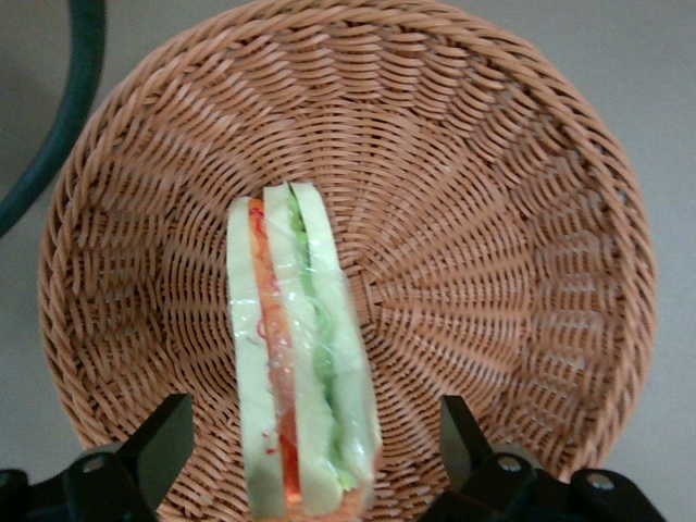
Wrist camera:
reddish wicker basket (x, y): 522,208
